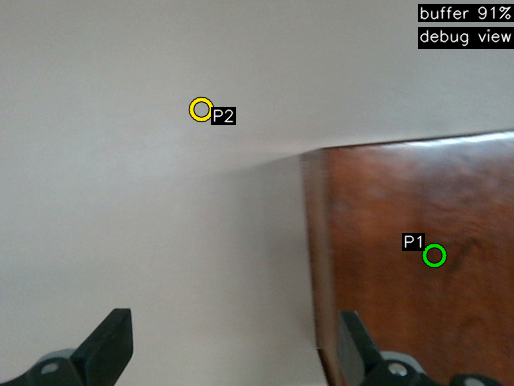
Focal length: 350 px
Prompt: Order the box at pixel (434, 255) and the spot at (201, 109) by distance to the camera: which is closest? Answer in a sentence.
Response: When the box at pixel (434, 255) and the spot at (201, 109) are compared by distance to the camera, the closer is the box at pixel (434, 255).

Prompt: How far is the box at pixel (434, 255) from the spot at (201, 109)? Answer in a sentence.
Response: The box at pixel (434, 255) and the spot at (201, 109) sit about 406 mm from each other.

